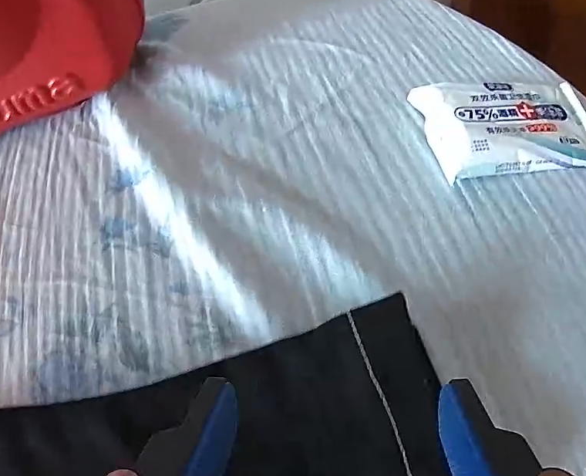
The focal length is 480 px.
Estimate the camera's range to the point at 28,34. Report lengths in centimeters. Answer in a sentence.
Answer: Along the camera's viewing axis, the point at 28,34 is 25.4 cm out.
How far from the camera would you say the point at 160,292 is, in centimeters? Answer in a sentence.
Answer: The depth at the point at 160,292 is 24.1 cm.
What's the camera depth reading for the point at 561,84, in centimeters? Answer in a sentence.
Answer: In camera coordinates, the point at 561,84 has a depth of 27.9 cm.
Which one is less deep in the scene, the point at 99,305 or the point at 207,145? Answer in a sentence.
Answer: Of the point at 99,305 and the point at 207,145, the camera is closer to the point at 99,305.
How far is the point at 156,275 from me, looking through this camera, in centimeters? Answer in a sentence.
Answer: The distance between the lens and the point at 156,275 is 24.7 cm.
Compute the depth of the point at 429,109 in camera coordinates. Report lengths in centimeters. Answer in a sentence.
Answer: Relative to the camera, the point at 429,109 sits at a depth of 27.2 cm.
